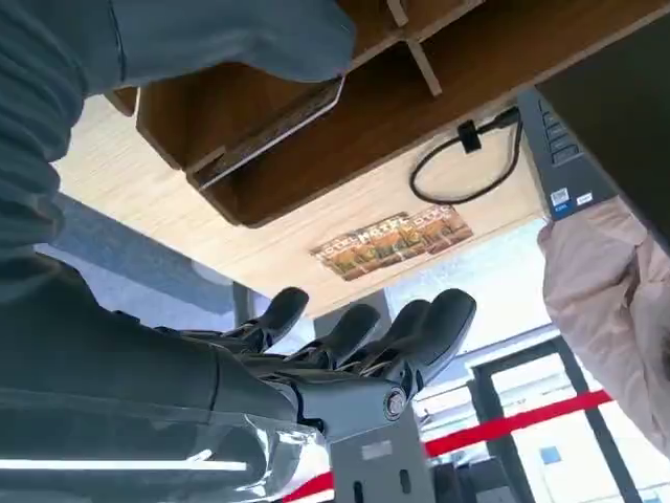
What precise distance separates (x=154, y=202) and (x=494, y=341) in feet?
9.793

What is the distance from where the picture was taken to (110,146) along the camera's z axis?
311 millimetres

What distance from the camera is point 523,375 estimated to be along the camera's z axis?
324.3cm

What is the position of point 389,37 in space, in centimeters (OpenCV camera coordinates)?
(1.9, -7.2, 15.2)

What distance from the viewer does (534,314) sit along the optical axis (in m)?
2.760

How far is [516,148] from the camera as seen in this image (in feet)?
1.255

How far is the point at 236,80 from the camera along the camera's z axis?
192mm

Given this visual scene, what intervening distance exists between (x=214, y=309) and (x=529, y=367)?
7.837 feet

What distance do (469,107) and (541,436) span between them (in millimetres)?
3408

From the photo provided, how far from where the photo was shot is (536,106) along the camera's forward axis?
0.337m

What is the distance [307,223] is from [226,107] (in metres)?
0.243

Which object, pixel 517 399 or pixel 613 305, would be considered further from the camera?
pixel 517 399

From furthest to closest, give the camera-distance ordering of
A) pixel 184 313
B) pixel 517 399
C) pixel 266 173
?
pixel 517 399, pixel 184 313, pixel 266 173

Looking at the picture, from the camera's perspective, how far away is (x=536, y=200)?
0.471 meters

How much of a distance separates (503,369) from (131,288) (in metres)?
2.586

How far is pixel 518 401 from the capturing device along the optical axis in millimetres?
3235

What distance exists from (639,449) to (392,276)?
3.041 meters

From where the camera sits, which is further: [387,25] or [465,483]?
[465,483]

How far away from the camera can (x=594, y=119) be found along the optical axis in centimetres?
18.4

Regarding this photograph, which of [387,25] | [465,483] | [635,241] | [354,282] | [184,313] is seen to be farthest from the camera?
[184,313]

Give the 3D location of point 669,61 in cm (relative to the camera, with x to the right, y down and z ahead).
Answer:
(13.3, -7.6, 17.2)

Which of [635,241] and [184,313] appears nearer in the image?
[635,241]

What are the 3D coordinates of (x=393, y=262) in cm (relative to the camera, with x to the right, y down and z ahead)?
(6.7, 1.3, 51.5)
